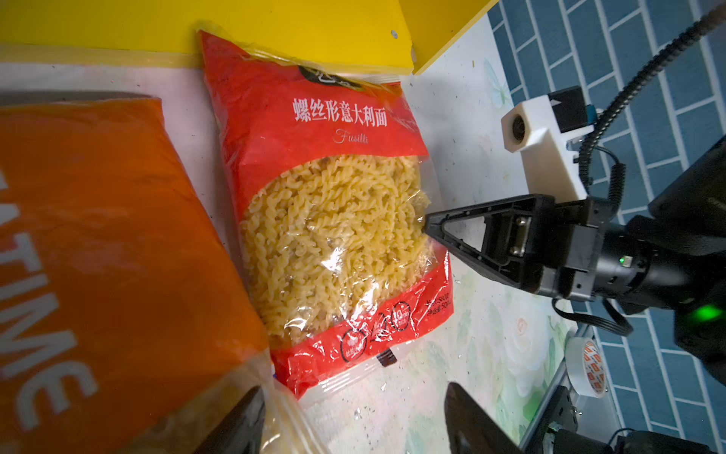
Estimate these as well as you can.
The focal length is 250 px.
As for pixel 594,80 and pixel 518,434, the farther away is pixel 594,80.
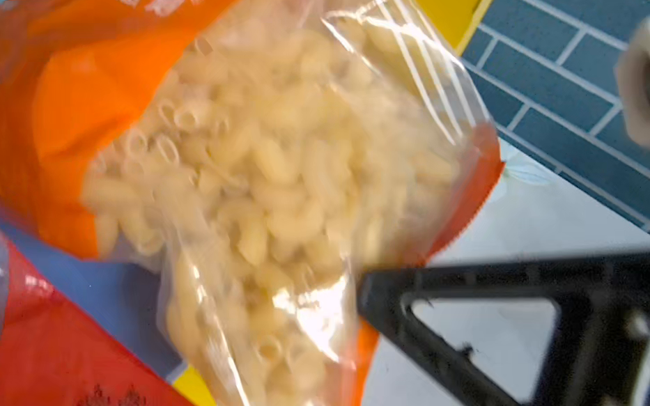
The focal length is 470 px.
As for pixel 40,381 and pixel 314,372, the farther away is pixel 314,372.
